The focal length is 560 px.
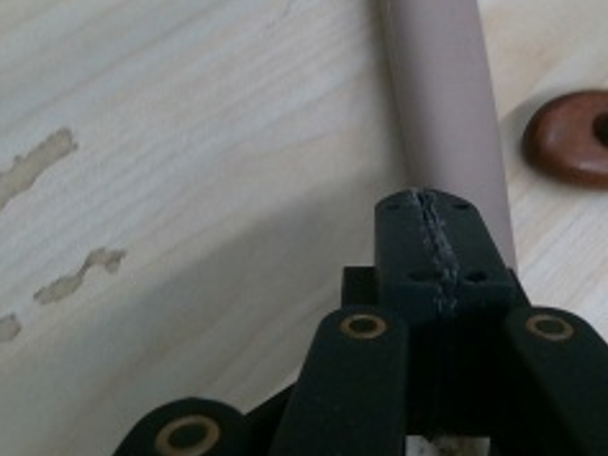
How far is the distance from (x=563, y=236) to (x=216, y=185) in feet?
0.26

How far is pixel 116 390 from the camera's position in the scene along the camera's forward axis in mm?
117

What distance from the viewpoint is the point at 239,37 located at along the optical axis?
12.8 centimetres

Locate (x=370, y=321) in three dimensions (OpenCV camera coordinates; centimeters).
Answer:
(0.9, 1.2, 7.4)

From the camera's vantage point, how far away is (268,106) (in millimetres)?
126

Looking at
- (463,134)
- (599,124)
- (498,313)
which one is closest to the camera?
(498,313)

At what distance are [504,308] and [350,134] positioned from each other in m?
0.06

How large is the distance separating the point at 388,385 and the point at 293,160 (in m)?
0.07

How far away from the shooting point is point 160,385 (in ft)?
0.38

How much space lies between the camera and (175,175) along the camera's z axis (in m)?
0.12

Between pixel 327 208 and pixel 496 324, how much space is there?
0.06 metres

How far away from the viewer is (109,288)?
119mm

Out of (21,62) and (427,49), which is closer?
(427,49)

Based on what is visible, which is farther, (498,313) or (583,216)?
(583,216)

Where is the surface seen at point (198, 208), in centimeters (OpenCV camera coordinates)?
(-2.2, -0.4, 12.2)

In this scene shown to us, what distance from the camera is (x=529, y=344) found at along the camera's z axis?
6.7cm

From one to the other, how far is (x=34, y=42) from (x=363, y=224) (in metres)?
0.08

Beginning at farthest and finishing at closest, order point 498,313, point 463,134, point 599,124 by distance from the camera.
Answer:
point 599,124 → point 463,134 → point 498,313

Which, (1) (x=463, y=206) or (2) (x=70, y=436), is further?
(2) (x=70, y=436)

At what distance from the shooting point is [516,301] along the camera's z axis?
0.251 ft

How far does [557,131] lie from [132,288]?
9.7cm

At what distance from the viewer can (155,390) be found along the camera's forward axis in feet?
0.38

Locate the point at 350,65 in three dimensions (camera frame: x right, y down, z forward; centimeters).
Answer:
(1.1, -3.8, 12.8)
